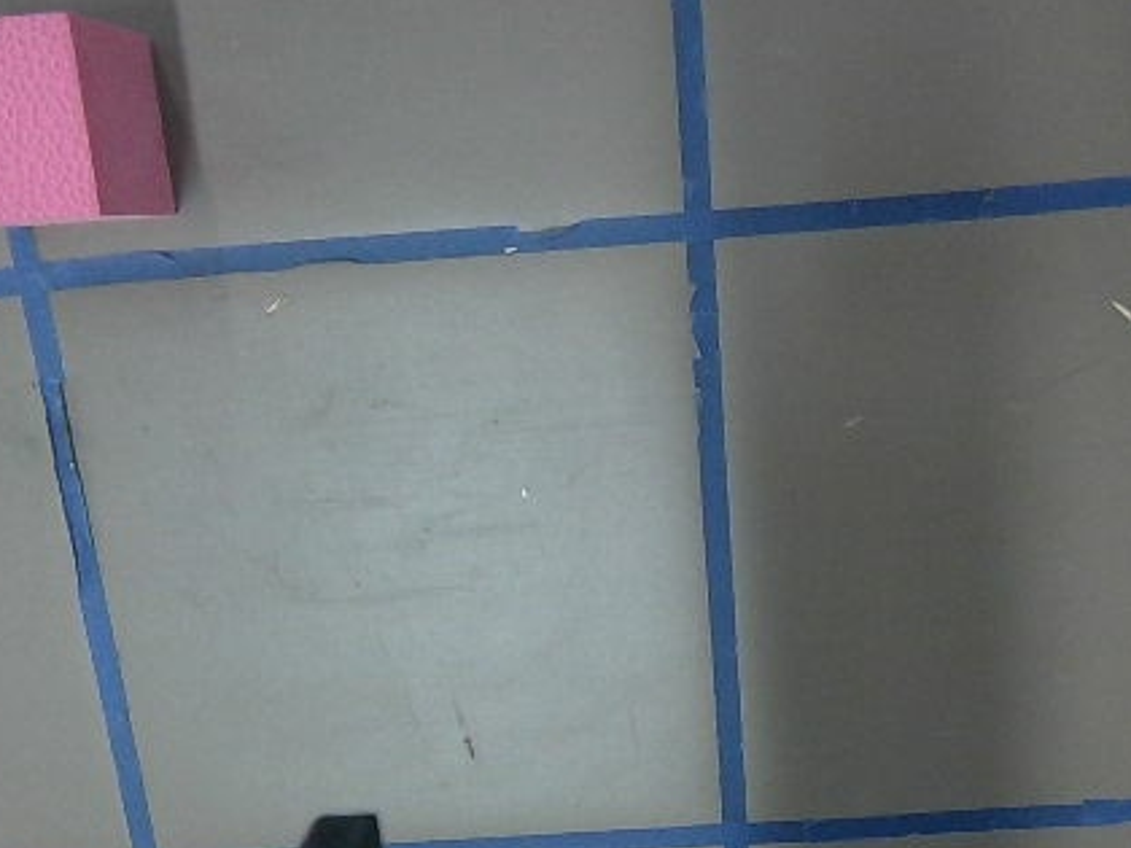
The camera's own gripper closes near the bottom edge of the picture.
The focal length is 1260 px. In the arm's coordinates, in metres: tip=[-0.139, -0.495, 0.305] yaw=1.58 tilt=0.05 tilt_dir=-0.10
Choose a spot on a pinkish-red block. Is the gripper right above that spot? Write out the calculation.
Pinkish-red block: pixel (22, 117)
Going straight down, the gripper lands at: (727, 417)
Error right in the picture ≈ -0.208 m
Error up in the picture ≈ 0.102 m
Picture right, in the arm's axes = (cos(yaw), sin(yaw)) = (cos(1.58), sin(1.58)) = (-0.009, 1.000)
Picture up, in the arm's axes = (-sin(yaw), cos(yaw)) = (-1.000, -0.009)
Move = error right × picture right + error up × picture up = -0.208 × (-0.009, 1.000) + 0.102 × (-1.000, -0.009) = (-0.100, -0.209) m
Target = tip + move = (-0.139, -0.495) + (-0.100, -0.209) = (-0.239, -0.704) m
Distance to move = √((-0.100)² + (-0.209)²) = 0.232 m
Lined up (within 0.02 m)? 0.232 ≥ 0.02, so no
